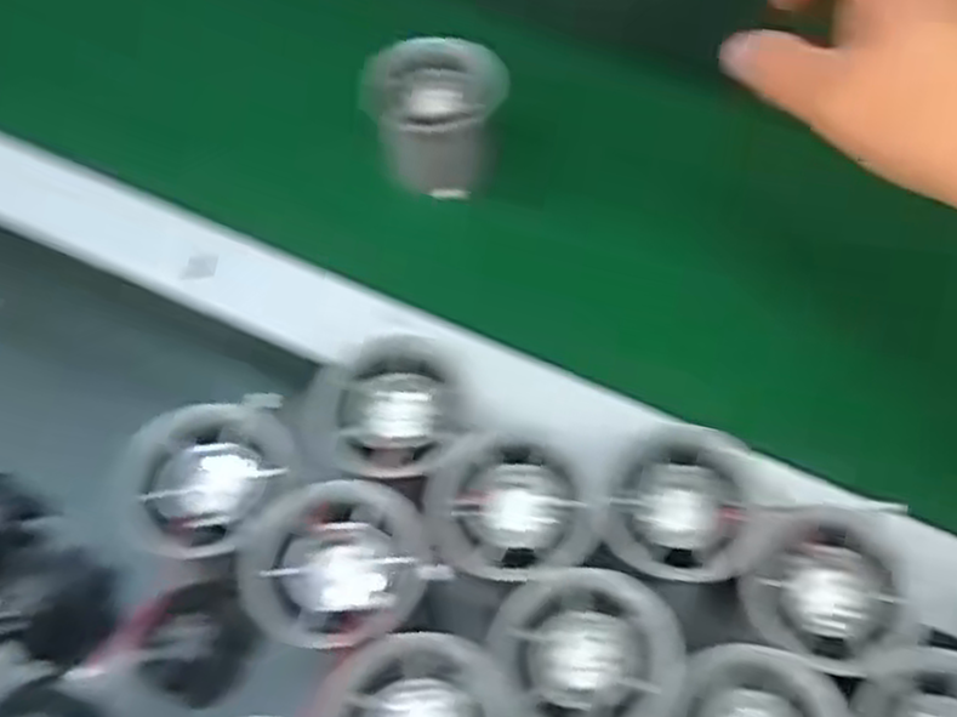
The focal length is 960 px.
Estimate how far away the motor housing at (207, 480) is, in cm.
34.5
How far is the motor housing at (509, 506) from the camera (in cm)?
34.2
